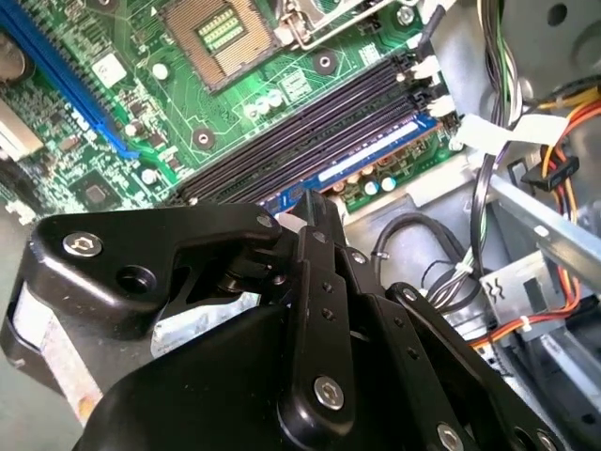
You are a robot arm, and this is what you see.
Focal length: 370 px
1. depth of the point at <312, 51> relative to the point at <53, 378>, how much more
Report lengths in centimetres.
11.5
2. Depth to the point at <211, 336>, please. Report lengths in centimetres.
7.2
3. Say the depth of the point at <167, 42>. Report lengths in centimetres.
17.9
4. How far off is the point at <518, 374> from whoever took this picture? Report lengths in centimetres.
23.4
